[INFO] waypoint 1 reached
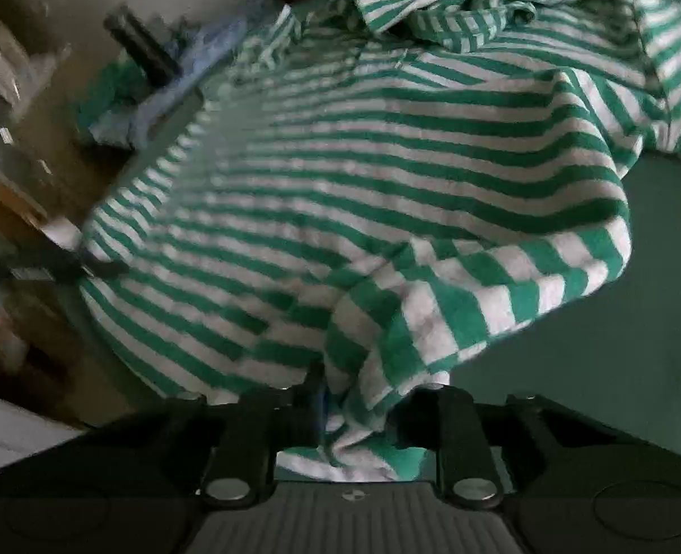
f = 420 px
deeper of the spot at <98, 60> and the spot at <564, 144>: the spot at <98, 60>
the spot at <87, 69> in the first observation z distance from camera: 1.182 m
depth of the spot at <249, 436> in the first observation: 0.077 m
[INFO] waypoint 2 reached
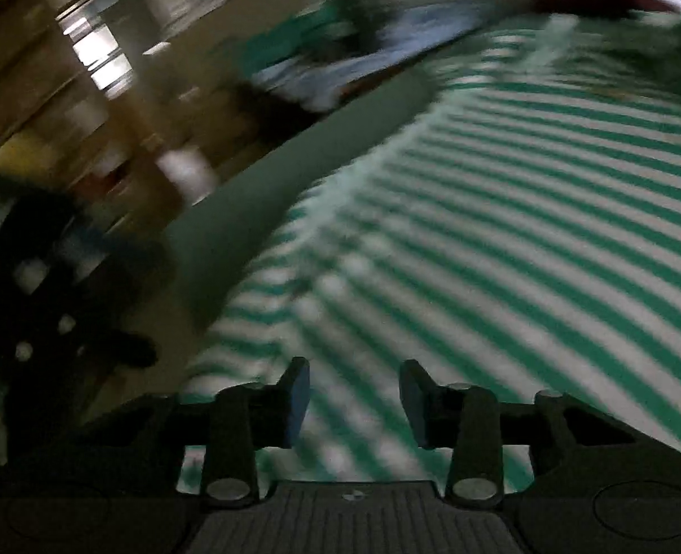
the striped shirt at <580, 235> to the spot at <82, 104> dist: 2.786 m
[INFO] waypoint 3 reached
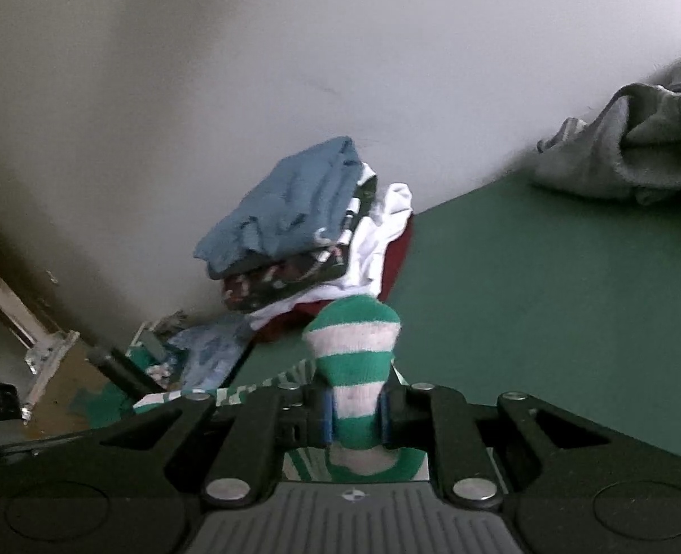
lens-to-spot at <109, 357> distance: 0.695 m
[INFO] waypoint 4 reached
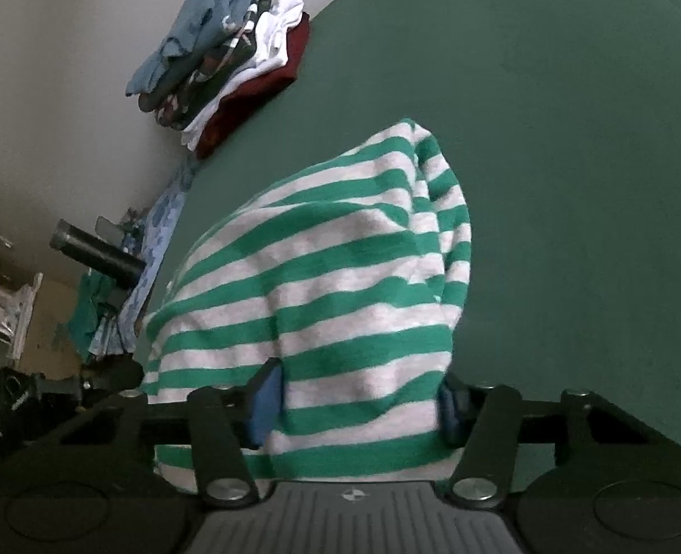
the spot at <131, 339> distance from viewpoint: 0.692 m
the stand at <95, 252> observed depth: 0.733 m
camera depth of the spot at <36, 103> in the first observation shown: 1.092 m
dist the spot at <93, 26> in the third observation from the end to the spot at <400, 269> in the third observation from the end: 3.379 m
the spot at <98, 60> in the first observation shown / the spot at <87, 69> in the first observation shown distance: 0.060 m
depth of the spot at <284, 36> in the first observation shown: 0.470 m
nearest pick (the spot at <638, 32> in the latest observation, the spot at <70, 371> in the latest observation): the spot at <638, 32> in the latest observation
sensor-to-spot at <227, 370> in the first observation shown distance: 0.238 m
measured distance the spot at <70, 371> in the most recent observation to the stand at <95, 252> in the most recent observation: 0.791 m
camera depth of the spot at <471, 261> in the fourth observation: 0.181 m
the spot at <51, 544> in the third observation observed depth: 0.039 m
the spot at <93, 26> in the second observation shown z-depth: 2.336 m
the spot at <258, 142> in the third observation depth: 0.682 m
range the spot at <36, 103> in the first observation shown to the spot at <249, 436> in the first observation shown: 1.589 m
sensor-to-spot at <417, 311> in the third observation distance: 0.462 m
